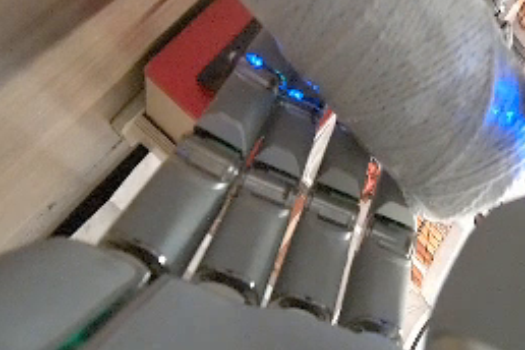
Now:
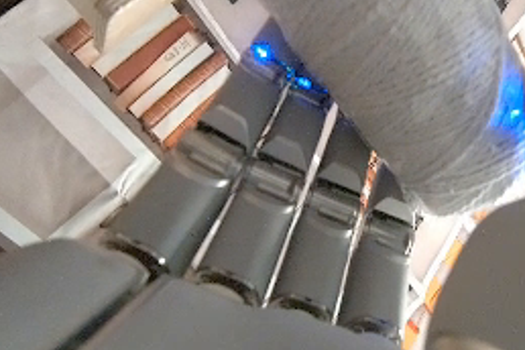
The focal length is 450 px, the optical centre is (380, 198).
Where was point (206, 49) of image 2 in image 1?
hidden
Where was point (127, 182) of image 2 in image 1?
hidden
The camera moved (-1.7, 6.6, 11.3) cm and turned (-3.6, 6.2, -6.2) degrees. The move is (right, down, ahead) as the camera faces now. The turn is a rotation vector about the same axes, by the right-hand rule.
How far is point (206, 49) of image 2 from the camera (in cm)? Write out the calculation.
Same point in image 1: hidden, so can't triangulate
Depth ≈ 58.6 cm
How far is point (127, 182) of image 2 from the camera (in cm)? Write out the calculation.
Same point in image 1: hidden, so can't triangulate
Depth ≈ 53.9 cm
